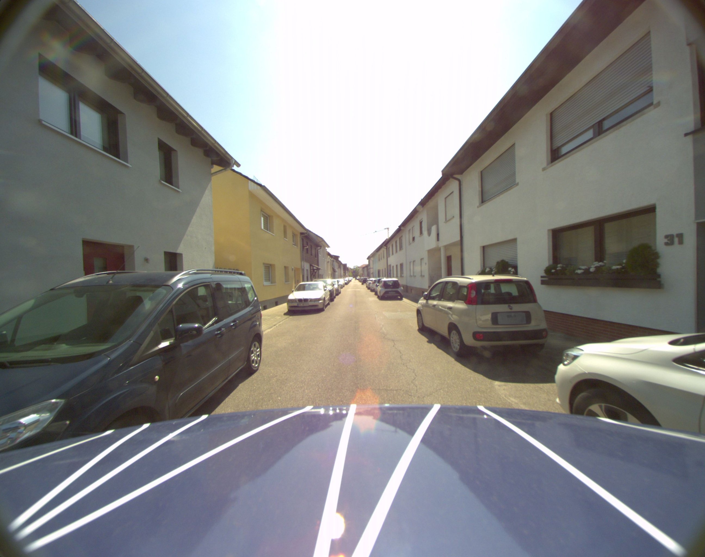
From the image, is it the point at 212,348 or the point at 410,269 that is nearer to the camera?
the point at 212,348

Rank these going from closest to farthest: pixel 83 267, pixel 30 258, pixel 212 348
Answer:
pixel 212 348
pixel 30 258
pixel 83 267

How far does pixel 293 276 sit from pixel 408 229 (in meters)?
11.2

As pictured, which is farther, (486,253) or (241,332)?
(486,253)

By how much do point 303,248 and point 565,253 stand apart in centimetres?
1838

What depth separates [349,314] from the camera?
11026mm

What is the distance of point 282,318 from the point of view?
1081 cm

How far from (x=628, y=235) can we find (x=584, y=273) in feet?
3.88

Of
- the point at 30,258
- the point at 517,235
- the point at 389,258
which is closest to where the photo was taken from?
the point at 30,258

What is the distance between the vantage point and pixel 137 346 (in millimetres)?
2046

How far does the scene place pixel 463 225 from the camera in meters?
10.9

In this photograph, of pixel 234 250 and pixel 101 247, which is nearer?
pixel 101 247

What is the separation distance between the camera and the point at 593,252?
5543mm

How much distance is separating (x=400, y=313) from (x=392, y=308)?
2.09m

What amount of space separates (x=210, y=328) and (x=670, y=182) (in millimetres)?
6950

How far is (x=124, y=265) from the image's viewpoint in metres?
5.29

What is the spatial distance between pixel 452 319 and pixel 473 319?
56cm

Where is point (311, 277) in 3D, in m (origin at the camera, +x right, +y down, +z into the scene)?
(-4.57, -0.43, 26.45)

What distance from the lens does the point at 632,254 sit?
187 inches

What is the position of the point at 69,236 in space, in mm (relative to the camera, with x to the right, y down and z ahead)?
(-4821, -756, 4199)

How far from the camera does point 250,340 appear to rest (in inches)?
158

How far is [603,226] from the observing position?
16.1 ft

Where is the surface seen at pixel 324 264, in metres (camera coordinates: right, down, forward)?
(-4.54, -2.60, 38.04)
